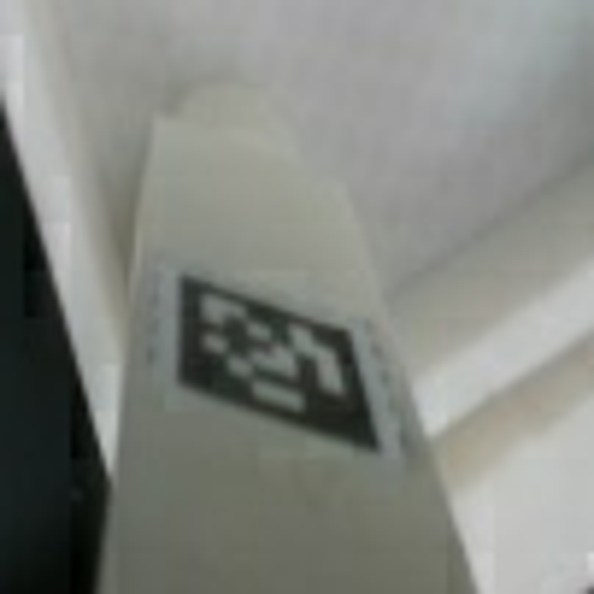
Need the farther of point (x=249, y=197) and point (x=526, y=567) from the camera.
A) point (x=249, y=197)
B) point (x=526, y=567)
B
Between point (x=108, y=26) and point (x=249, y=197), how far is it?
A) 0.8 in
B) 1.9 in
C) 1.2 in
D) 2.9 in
B
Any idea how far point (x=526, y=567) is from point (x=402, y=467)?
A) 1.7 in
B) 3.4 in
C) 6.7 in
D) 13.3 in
B
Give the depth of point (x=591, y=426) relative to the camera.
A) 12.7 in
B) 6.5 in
B
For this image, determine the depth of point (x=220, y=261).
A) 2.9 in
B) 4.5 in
B
